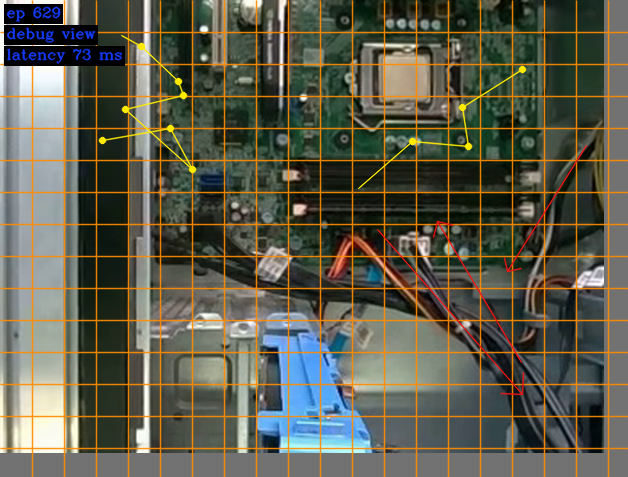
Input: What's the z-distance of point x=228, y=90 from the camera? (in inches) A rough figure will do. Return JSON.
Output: {"result_in": 16}
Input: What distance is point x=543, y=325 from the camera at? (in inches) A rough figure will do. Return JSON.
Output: {"result_in": 15}
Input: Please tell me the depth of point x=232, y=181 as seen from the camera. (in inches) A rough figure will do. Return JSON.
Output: {"result_in": 16}
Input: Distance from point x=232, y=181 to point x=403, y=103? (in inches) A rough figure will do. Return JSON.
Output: {"result_in": 5}
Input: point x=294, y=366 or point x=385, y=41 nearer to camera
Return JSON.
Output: {"result": "point x=294, y=366"}
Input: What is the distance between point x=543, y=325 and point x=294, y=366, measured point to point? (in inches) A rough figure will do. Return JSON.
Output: {"result_in": 9}
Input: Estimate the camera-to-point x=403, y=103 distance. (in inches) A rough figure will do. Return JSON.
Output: {"result_in": 16}
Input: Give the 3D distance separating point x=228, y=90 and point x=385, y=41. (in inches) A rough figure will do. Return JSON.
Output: {"result_in": 4}
